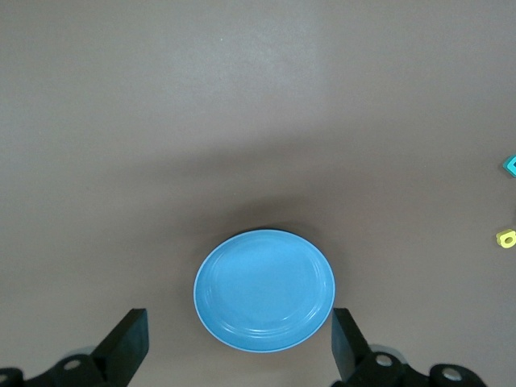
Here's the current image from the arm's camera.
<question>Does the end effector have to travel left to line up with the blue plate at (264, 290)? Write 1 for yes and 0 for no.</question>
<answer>0</answer>
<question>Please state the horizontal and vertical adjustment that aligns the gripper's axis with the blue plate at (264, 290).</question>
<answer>1.6 cm right, 10.0 cm down</answer>
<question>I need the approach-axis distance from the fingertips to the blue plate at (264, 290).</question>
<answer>28.5 cm</answer>
